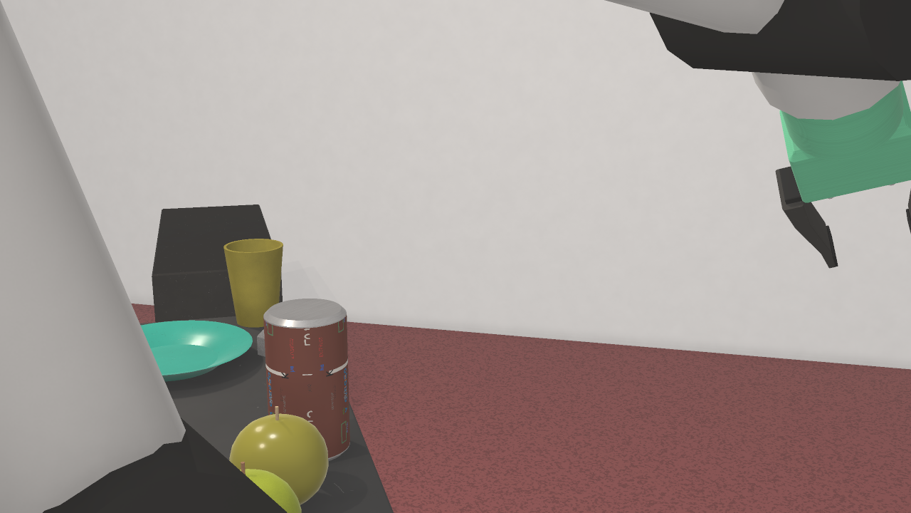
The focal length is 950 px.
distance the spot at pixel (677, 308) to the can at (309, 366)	278.0 centimetres
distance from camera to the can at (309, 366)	74.0 centimetres
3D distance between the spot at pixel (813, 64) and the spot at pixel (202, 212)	259.4 centimetres
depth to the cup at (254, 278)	107.2 centimetres
